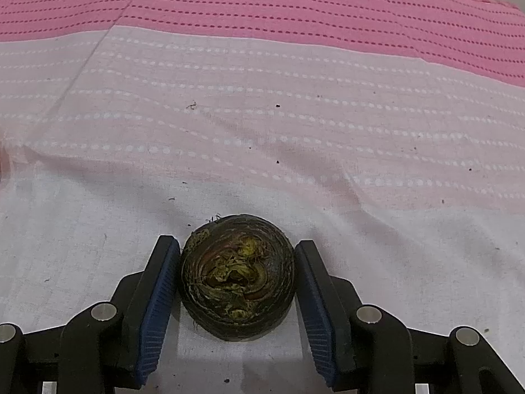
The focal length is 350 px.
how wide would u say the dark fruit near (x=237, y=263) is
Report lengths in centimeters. 3.6 cm
